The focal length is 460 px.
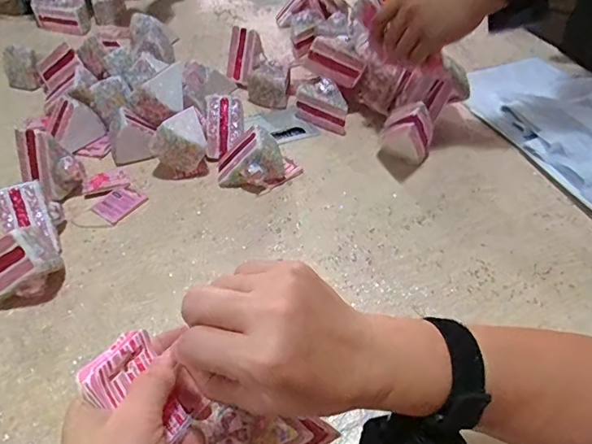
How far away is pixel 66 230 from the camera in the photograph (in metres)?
0.56

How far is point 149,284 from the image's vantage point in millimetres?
515

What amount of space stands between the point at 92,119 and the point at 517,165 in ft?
1.99

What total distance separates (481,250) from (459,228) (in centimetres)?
3.9

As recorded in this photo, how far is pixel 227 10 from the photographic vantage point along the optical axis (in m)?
1.01

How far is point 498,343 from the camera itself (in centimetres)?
29.4

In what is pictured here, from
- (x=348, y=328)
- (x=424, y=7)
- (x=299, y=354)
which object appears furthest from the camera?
(x=424, y=7)

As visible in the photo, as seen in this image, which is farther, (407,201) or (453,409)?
(407,201)

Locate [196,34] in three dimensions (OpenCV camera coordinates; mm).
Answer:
(-198, -373, 922)

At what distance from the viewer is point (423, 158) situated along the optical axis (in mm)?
642

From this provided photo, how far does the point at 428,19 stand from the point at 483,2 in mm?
62

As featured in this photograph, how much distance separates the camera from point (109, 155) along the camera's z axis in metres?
0.66

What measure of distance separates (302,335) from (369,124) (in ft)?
1.81

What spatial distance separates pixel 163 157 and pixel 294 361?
0.45 metres

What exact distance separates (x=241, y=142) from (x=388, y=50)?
233 millimetres

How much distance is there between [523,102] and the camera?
2.338ft

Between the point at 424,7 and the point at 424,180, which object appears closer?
the point at 424,7

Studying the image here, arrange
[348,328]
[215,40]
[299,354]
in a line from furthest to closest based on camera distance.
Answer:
[215,40] > [348,328] > [299,354]

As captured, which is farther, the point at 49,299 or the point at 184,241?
the point at 184,241

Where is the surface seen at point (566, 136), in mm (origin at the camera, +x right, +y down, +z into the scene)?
(377, -120, 647)

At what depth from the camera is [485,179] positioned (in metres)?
0.64

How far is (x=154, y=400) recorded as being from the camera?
243 millimetres

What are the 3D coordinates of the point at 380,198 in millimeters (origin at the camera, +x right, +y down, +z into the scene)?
(110, -30, 608)
